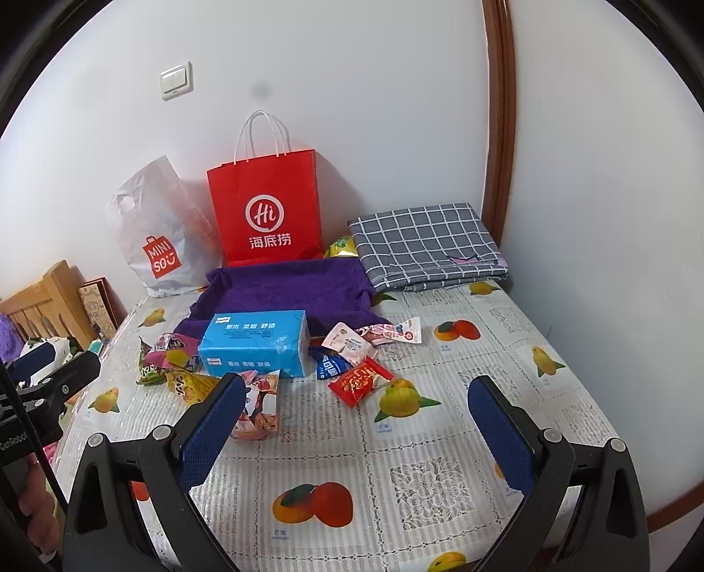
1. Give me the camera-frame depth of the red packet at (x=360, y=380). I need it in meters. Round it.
0.33m.
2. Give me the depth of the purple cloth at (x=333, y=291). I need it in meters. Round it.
0.54m.
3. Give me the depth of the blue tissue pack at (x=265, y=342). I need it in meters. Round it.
0.34m.
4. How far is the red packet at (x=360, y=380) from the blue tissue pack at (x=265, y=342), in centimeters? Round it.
14cm.
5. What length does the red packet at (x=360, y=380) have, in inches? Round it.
3in.
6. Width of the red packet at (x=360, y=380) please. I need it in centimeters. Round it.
4cm.
